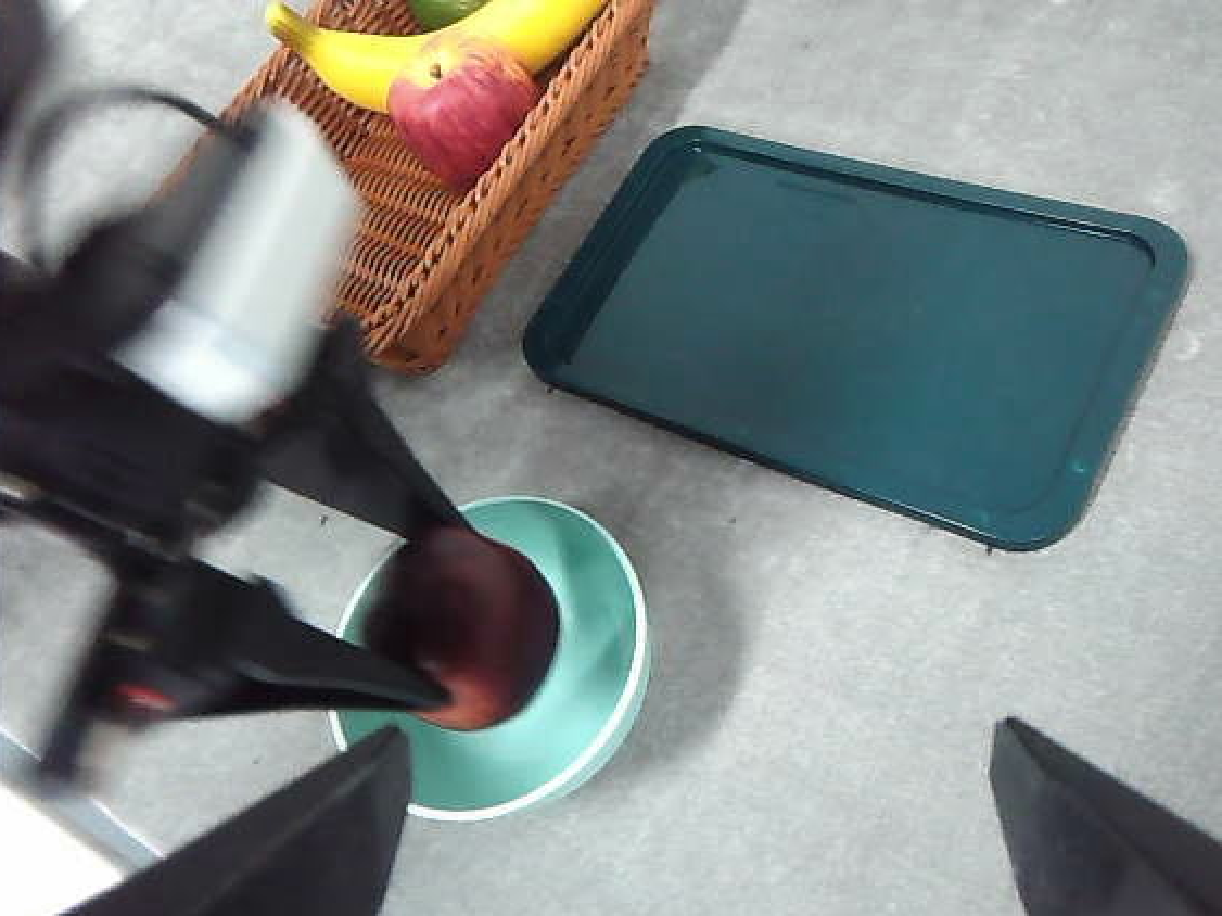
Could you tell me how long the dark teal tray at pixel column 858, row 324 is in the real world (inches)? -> 10.7 in.
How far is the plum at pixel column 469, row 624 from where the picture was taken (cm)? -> 30.2 cm, roughly.
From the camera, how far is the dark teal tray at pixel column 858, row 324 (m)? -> It's about 0.434 m away.
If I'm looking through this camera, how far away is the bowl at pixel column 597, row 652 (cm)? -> It's roughly 38.4 cm from the lens.
